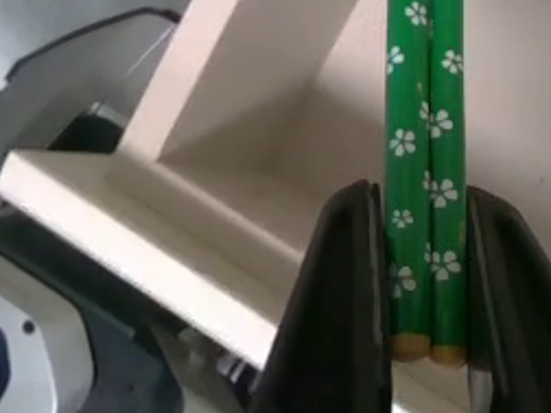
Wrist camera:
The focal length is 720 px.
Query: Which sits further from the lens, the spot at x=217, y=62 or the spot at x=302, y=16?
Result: It's the spot at x=302, y=16.
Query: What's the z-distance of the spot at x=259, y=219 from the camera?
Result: Somewhere near 31.6 cm.
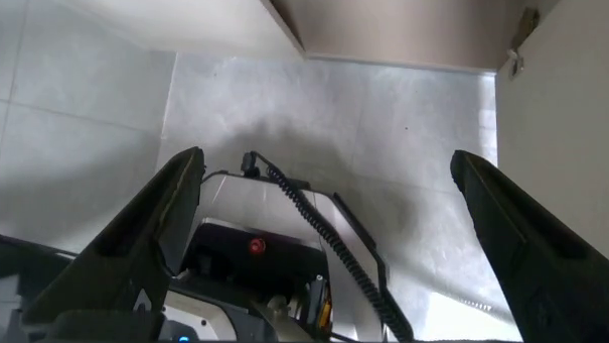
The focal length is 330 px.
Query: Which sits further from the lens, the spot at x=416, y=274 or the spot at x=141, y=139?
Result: It's the spot at x=141, y=139.
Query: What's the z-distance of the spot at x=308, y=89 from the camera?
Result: Somewhere near 80.2 cm.
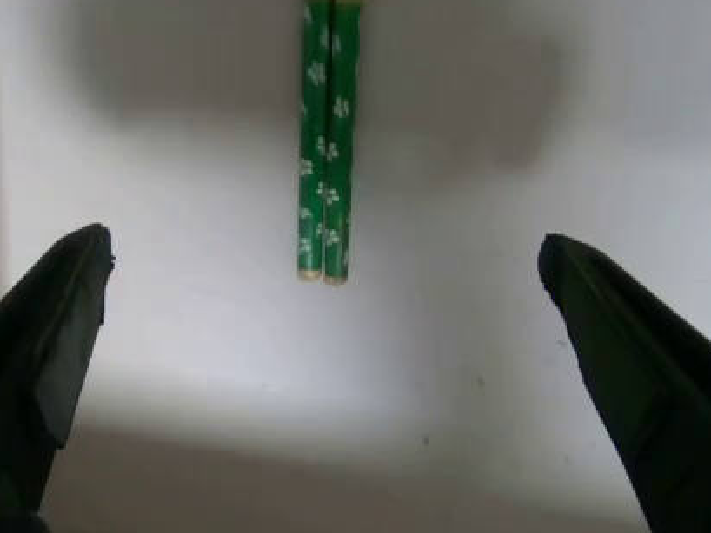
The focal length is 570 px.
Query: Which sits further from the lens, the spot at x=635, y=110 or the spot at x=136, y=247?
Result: It's the spot at x=136, y=247.
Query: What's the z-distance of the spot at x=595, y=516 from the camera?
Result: Somewhere near 21.2 cm.
